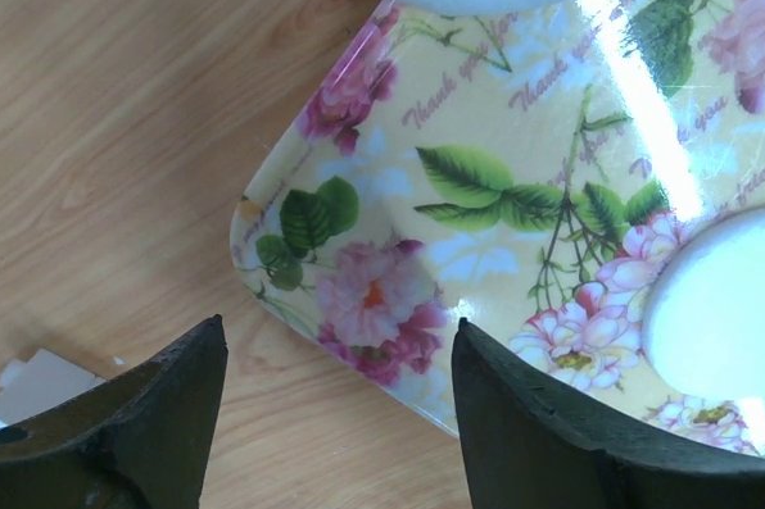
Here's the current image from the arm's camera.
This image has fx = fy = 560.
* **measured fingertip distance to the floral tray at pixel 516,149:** 0.066 m
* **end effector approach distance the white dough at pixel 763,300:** 0.009 m
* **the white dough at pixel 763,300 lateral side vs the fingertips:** Right
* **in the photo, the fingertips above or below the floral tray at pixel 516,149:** Below
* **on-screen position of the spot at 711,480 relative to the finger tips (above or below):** Below
